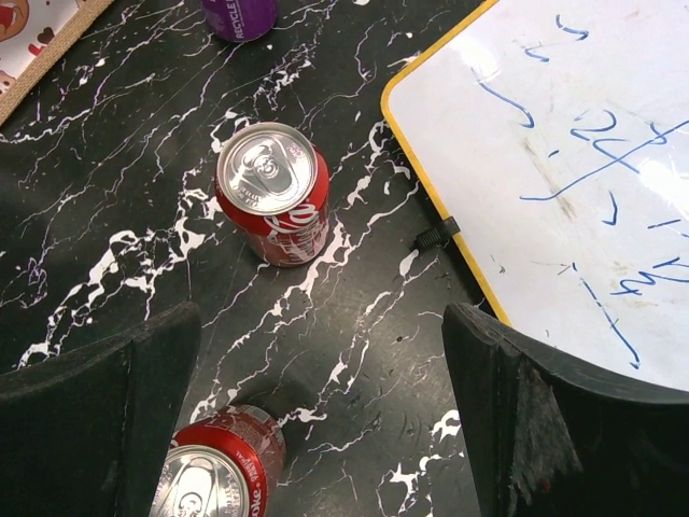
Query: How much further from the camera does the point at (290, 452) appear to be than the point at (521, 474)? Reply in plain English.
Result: Around 21.4 cm deeper.
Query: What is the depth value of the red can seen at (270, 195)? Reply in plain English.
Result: Close to 22.4 cm.
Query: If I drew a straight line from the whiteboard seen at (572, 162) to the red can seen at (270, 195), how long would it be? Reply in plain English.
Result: About 19.7 cm.
